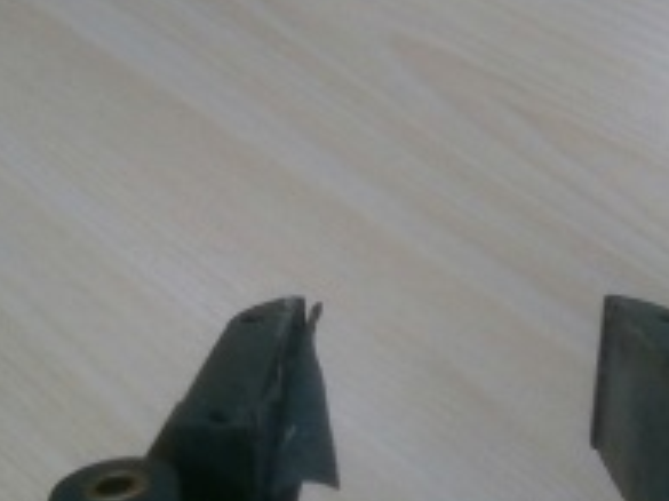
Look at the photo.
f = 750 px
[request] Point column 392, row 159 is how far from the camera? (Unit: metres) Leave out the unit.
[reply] 0.223
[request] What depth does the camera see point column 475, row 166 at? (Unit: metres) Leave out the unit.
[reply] 0.219
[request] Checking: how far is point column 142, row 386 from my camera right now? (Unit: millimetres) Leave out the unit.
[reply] 189
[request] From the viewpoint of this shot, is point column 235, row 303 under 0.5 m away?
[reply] Yes.
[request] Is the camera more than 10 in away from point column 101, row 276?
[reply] No.
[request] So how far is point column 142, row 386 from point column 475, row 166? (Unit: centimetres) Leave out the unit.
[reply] 11.1
